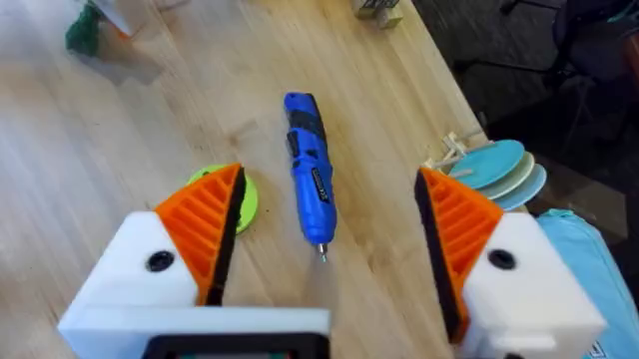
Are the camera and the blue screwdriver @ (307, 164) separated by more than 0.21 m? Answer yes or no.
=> Yes.
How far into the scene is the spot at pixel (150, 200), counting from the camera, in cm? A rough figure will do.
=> 43
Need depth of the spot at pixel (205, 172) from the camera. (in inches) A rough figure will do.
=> 18
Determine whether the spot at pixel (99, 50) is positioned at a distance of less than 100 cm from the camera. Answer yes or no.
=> Yes.
